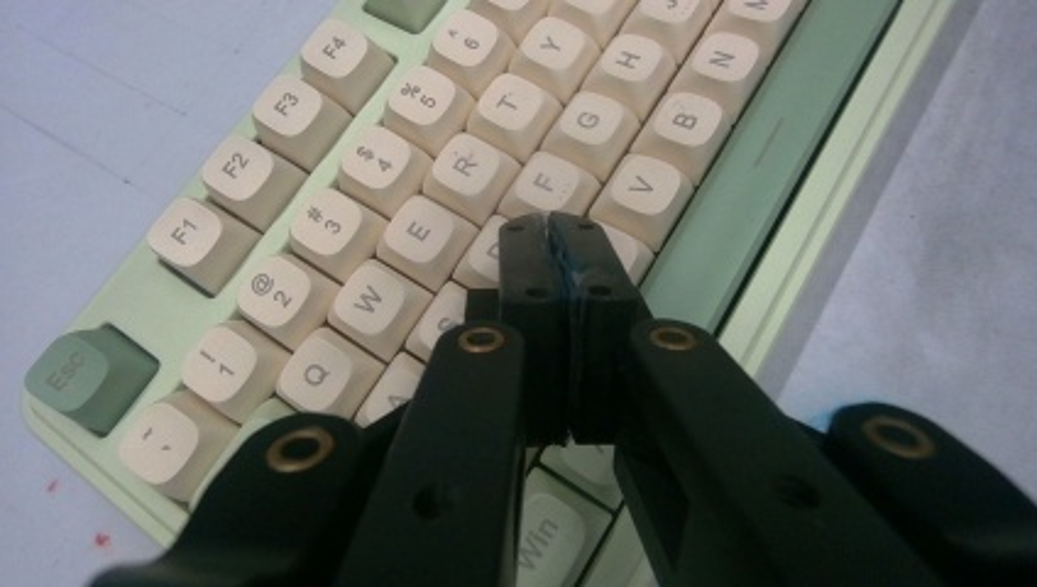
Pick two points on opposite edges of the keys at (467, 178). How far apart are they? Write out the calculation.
Physical size ≈ 2.2 cm
Opposite edges: (449, 207), (489, 146)
Size in pixels = √((489 - 449)² + (207 - 146)²) = 73 px
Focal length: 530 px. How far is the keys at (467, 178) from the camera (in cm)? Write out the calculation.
Depth = focal length × physical size / size in pixels = 530 × 2.2 / 73 = 16.0 cm
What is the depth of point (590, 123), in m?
0.152
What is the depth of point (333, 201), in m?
0.151
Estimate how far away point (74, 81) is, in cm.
20.4
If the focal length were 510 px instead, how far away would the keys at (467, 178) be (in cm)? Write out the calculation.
Depth = focal length × physical size / size in pixels = 510 × 2.2 / 73 = 15.4 cm
